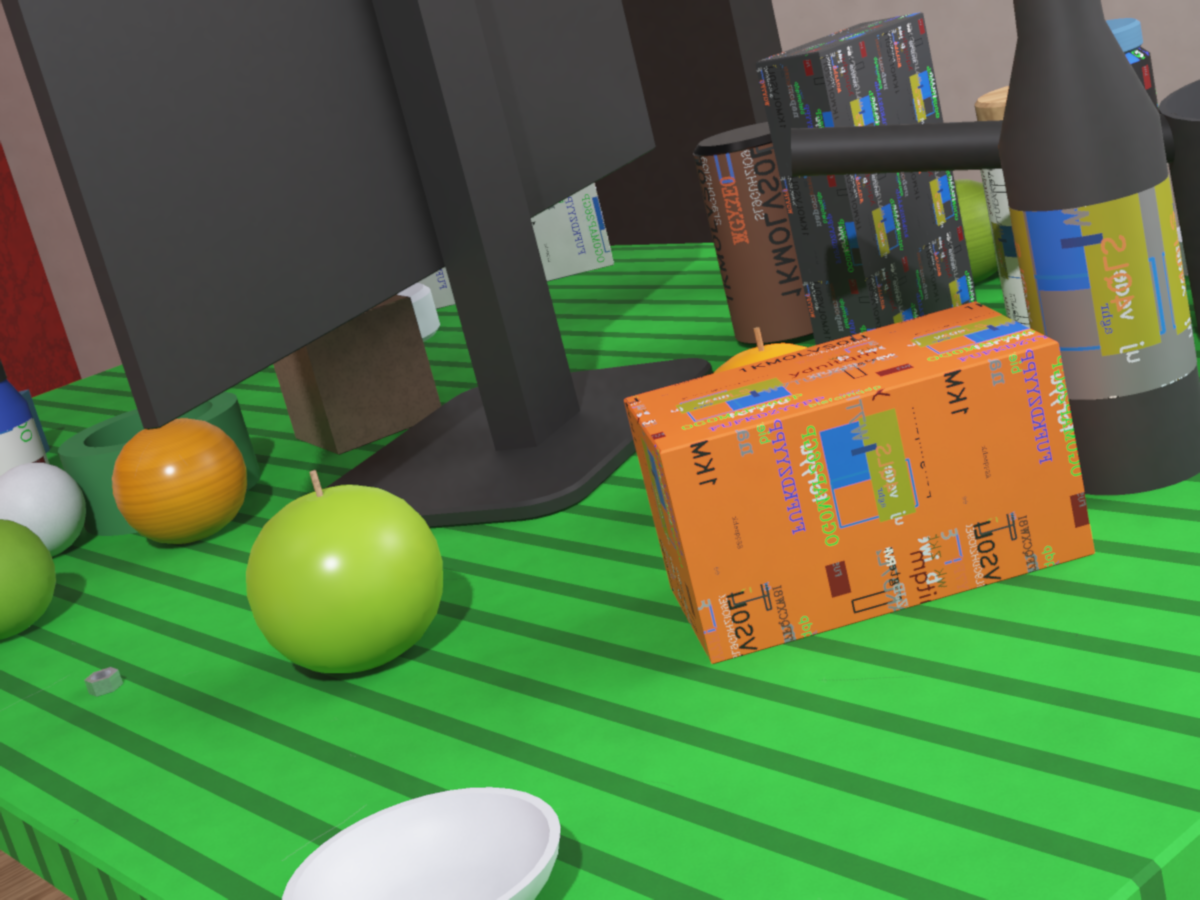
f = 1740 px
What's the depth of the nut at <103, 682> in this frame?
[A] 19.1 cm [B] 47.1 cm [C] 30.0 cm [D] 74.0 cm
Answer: [D]
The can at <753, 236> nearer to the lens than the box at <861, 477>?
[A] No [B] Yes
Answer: [A]
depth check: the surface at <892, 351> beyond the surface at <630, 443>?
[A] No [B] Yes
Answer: [A]
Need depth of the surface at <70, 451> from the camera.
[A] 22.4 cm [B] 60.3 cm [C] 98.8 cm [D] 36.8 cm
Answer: [C]
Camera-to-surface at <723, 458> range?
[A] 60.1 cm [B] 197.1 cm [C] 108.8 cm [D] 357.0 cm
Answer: [A]
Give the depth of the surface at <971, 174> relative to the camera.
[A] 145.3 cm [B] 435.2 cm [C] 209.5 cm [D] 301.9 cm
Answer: [B]
